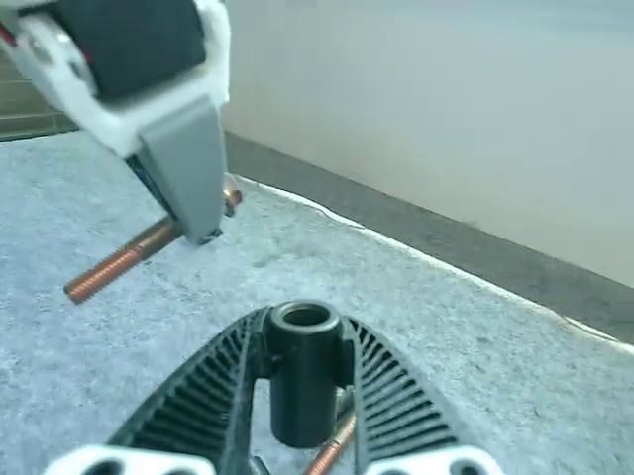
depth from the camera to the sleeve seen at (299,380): 10.7 cm
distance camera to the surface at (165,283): 35.6 cm
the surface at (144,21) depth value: 10.2 cm
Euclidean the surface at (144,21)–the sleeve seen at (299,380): 9.0 cm
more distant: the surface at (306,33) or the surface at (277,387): The surface at (306,33)
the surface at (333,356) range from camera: 10.9 cm
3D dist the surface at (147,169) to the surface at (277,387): 7.0 cm
